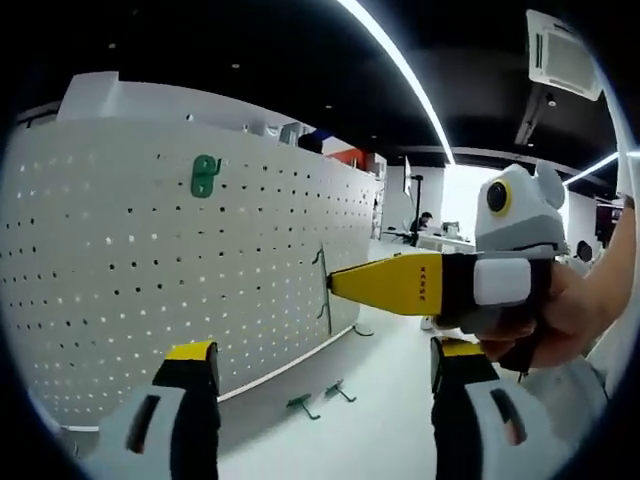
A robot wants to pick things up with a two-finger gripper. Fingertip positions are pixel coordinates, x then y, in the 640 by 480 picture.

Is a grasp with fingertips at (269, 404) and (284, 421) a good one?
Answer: No

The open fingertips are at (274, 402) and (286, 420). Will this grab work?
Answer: No

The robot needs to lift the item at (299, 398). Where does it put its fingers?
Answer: [[295, 393], [310, 409]]

